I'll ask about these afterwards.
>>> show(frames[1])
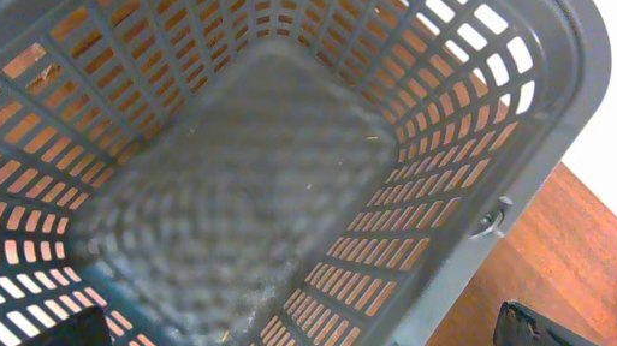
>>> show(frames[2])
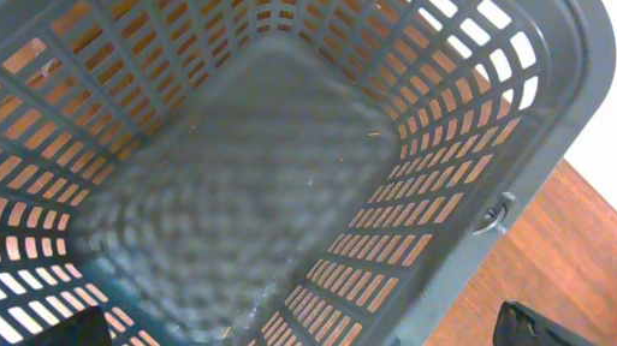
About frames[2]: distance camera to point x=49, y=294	0.317 m.
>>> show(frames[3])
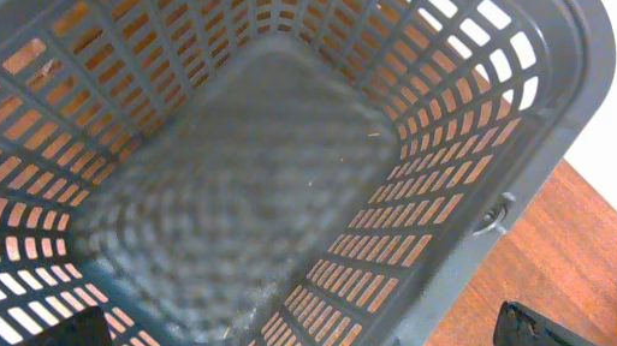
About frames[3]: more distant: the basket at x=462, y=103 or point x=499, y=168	The basket at x=462, y=103.
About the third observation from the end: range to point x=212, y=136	0.462 m.
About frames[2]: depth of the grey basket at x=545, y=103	0.251 m.
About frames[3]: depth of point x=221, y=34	0.415 m.
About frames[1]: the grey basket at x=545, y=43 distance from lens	0.264 m.
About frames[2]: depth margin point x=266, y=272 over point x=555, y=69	0.177 m.
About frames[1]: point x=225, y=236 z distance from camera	0.440 m.
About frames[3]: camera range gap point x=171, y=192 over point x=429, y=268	0.235 m.
